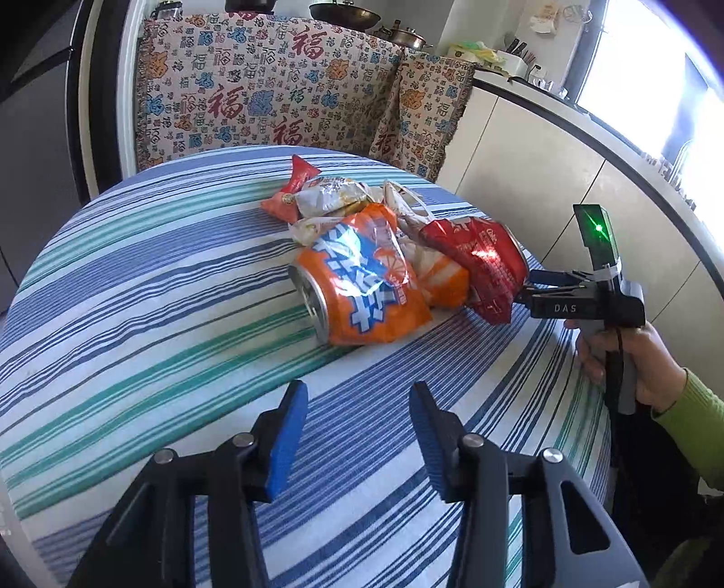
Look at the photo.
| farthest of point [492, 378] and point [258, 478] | point [492, 378] |
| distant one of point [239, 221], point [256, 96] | point [256, 96] |
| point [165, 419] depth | 10.7 cm |
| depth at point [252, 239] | 21.5 cm |
